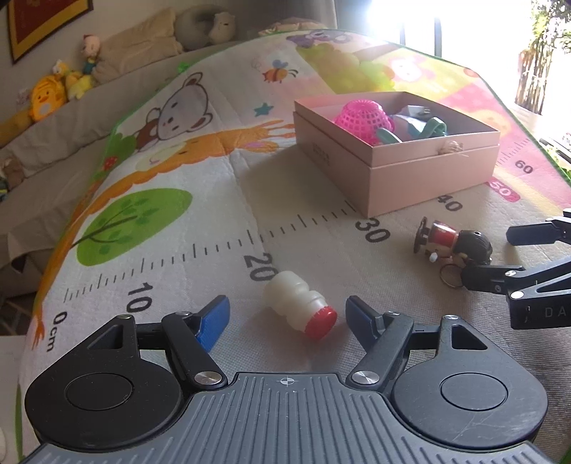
Based on the photo, the length of the red cap is estimated at 22 millimeters.
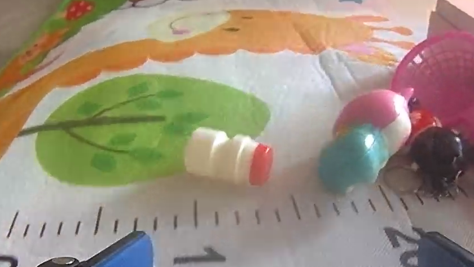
Based on the photo, the length of the little ribbed white bottle is estimated at 46 millimeters.
